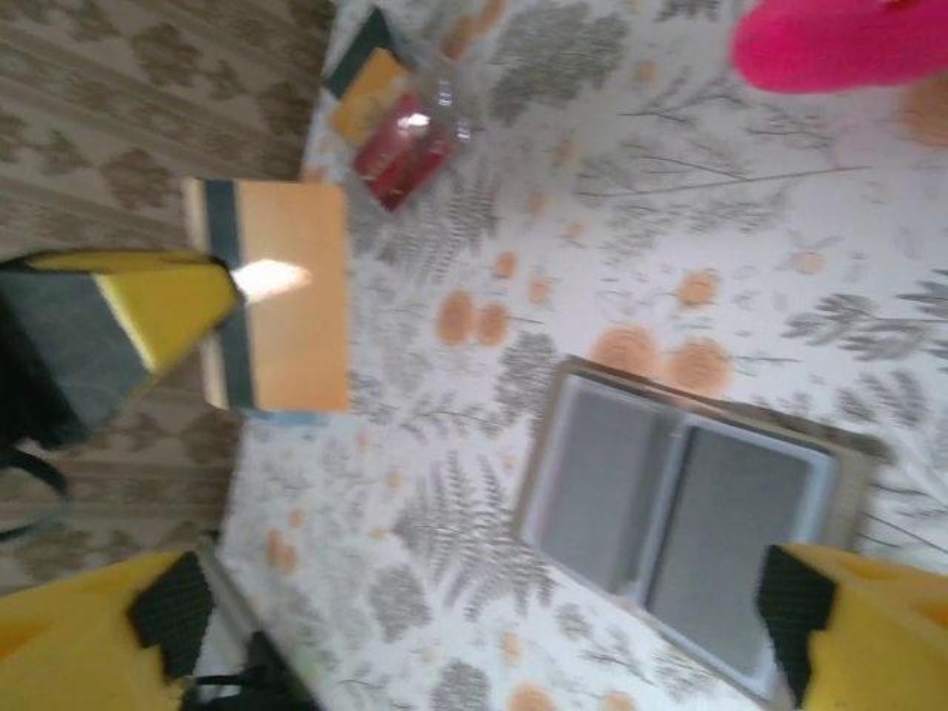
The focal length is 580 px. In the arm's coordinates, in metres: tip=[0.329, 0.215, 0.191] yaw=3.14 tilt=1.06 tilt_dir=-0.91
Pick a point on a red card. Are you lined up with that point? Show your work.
Red card: pixel (400, 148)
Spot straight below the gripper: (850, 549)
Offset right in the picture ≈ -0.238 m
Offset up in the picture ≈ 0.295 m
Picture right, in the arm's axes = (cos(yaw), sin(yaw)) = (cos(3.14), sin(3.14)) = (-1.000, 0.002)
Picture up, in the arm's axes = (-sin(yaw), cos(yaw)) = (-0.002, -1.000)
Move = offset right * picture right + offset up * picture up = -0.238 * (-1.000, 0.002) + 0.295 * (-0.002, -1.000) = (0.237, -0.295) m
Target = tip + move = (0.329, 0.215) + (0.237, -0.295) = (0.566, -0.080) m
Length of the move = sqrt(0.237^2 + (-0.295)^2) = 0.378 m
Lined up (within 0.02 m)? 0.378 >= 0.02, so no
